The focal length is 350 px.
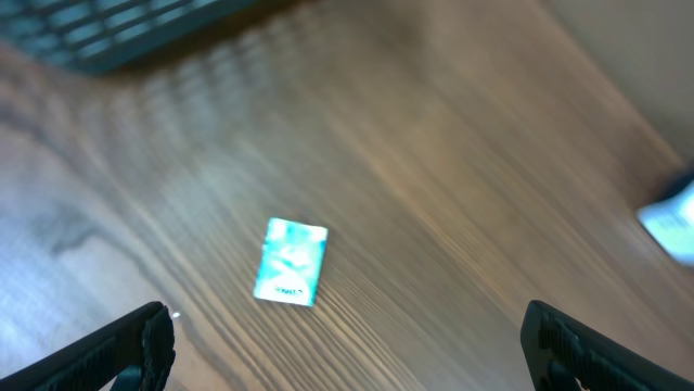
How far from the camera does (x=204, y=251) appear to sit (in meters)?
0.333

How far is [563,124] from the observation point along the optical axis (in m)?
0.477

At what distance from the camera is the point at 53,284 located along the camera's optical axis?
11.71 inches

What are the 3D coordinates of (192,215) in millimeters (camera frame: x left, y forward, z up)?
(149, 336, -18)

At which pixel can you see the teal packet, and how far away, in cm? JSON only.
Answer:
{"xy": [290, 261], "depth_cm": 32.4}

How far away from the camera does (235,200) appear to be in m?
0.349

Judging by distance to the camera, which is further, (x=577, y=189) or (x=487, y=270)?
(x=577, y=189)

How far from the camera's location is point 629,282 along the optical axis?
45.2 cm

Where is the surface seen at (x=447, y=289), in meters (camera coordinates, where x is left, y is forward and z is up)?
(-0.109, 0.387, -0.102)

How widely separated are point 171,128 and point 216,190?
7.6 centimetres

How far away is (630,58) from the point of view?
0.491 meters

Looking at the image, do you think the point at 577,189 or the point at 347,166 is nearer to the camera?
the point at 347,166

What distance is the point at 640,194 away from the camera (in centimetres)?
48.7

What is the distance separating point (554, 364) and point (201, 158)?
1.114ft

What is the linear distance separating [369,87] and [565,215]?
0.298 m

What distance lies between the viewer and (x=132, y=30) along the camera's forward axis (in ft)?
0.982

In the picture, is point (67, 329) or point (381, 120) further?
point (381, 120)

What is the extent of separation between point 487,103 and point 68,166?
46.3cm
